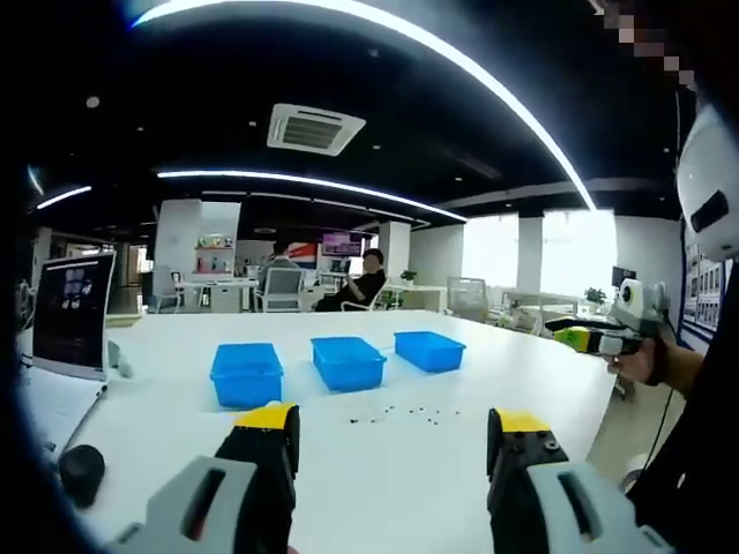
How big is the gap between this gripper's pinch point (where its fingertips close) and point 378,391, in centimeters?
31.5

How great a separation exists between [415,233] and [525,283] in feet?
9.346

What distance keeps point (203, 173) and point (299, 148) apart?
179.2 centimetres

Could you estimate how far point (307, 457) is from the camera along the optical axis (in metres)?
0.225

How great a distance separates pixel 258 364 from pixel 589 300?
3.439 metres

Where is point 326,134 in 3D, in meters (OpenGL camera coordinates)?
(-0.641, 1.755, -2.099)

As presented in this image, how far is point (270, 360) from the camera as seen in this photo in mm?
436

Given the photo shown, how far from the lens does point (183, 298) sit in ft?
8.841

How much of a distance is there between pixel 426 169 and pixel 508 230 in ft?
7.616

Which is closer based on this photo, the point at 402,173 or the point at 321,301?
the point at 321,301

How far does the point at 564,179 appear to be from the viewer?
8.444ft

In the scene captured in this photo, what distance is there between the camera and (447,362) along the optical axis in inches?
21.04

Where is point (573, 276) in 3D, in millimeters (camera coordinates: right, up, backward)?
(3323, 400, -3364)

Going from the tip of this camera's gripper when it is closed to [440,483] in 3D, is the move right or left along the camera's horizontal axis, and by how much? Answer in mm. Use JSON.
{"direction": "right", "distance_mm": 60}

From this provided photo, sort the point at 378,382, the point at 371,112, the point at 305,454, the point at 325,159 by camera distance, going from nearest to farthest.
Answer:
the point at 305,454, the point at 378,382, the point at 371,112, the point at 325,159

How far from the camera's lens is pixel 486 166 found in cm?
283.5

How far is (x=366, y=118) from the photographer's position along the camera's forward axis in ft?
6.506

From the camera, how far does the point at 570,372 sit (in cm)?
48.3

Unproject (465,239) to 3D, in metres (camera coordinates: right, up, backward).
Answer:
(1.771, 1.320, -5.085)

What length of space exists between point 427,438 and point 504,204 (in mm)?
4768

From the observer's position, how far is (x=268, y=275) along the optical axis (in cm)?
245.5

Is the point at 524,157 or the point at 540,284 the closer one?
the point at 524,157

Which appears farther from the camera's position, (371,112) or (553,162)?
(553,162)

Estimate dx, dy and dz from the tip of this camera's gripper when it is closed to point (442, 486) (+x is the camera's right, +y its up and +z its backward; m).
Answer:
(0.062, -0.145, -0.068)

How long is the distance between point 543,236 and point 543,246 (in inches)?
7.88

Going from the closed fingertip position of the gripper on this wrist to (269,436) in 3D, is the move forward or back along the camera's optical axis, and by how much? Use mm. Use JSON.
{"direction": "back", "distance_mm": 50}

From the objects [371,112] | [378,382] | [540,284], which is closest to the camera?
[378,382]
